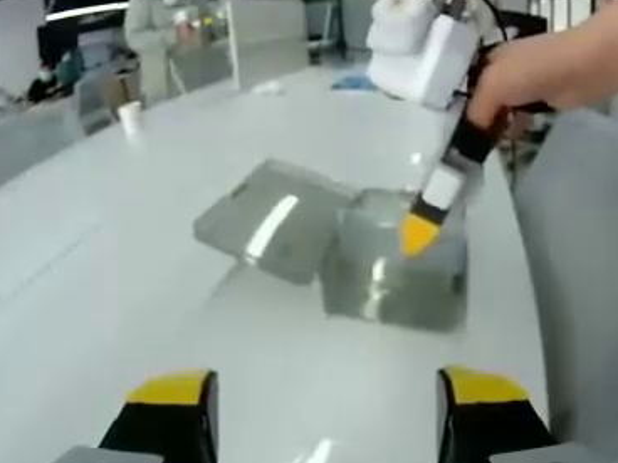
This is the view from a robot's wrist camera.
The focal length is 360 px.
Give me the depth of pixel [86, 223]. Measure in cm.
About 49.2 cm
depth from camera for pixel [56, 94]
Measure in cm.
About 282.7 cm
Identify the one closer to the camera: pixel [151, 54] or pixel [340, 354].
Pixel [340, 354]
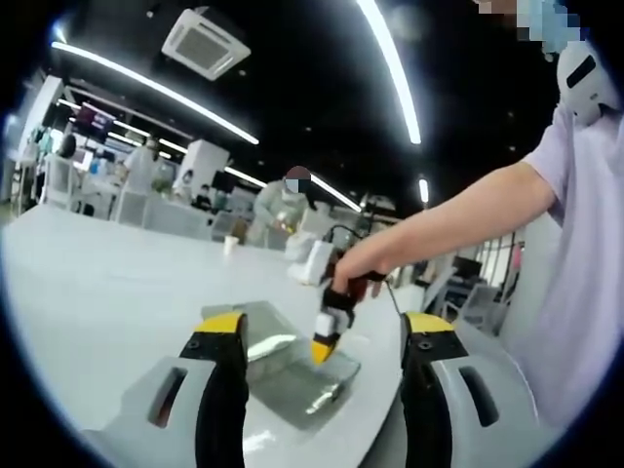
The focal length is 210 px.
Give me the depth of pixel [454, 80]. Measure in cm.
About 145.3 cm
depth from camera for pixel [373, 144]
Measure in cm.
About 337.4 cm
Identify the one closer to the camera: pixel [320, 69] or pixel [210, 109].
Pixel [320, 69]
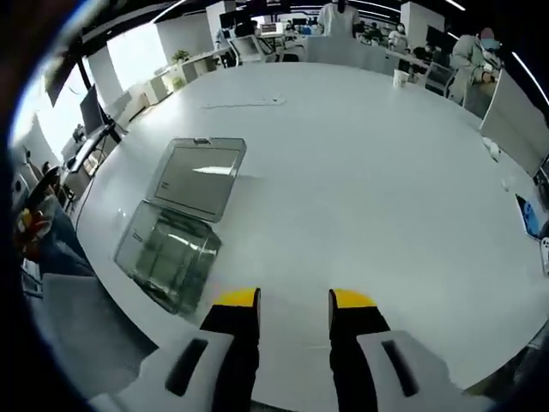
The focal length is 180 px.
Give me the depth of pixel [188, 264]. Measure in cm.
About 21.0 cm
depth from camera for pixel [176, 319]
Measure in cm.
About 16.9 cm
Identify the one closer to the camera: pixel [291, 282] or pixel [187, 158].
Pixel [291, 282]
